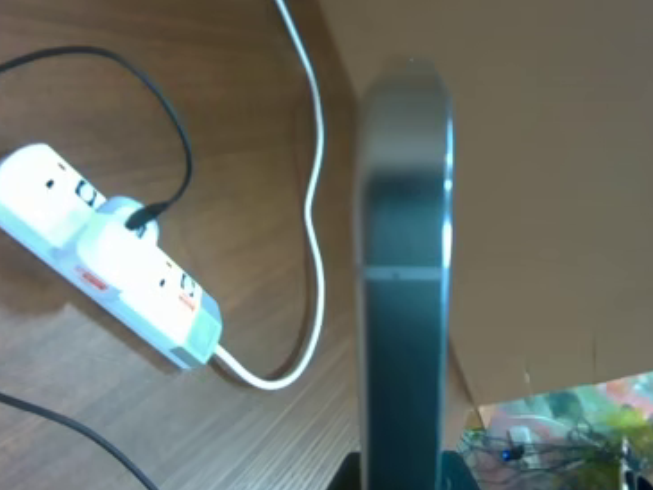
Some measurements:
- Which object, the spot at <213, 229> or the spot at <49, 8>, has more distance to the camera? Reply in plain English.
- the spot at <213, 229>
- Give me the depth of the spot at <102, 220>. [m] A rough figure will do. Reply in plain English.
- Depth: 0.42 meters.
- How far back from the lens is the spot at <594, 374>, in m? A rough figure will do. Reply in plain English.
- Close to 0.89 meters.
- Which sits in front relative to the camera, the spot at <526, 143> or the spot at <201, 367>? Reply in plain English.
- The closer one is the spot at <201, 367>.
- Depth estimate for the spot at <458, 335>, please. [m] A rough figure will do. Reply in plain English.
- I'd say 0.96 meters.
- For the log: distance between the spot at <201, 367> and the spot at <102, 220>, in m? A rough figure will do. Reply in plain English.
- Best guess: 0.17 meters.
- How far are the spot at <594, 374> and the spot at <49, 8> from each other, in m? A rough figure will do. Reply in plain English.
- Roughly 0.86 meters.
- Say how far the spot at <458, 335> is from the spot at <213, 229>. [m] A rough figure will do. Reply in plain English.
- Straight line: 0.53 meters.
